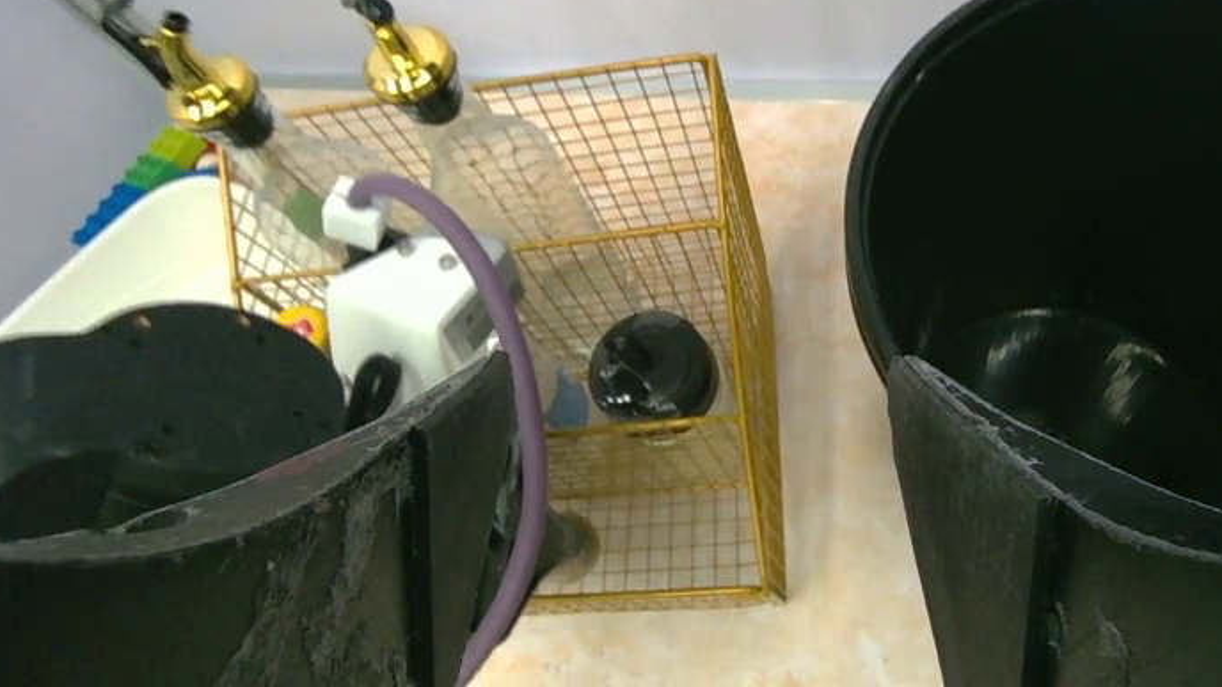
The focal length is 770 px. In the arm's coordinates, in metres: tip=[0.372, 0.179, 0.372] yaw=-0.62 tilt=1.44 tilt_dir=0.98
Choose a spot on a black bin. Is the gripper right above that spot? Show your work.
Black bin: at (1160, 189)
Going straight down, the gripper lands at: (821, 623)
Error right in the image ≈ 0.192 m
Error up in the image ≈ 0.177 m
Image right, in the arm's axes = (cos(yaw), sin(yaw)) = (cos(-0.62), sin(-0.62)) = (0.814, -0.581)
Image up, in the arm's axes = (-sin(yaw), cos(yaw)) = (0.581, 0.814)
Move = error right × image right + error up × image up = 0.192 × (0.814, -0.581) + 0.177 × (0.581, 0.814) = (0.259, 0.033) m
New position = tip + move = (0.372, 0.179) + (0.259, 0.033) = (0.631, 0.212) m
Length of the move = √(0.259² + 0.033²) = 0.261 m
Lined up (within 0.02 m)? 0.261 ≥ 0.02, so no
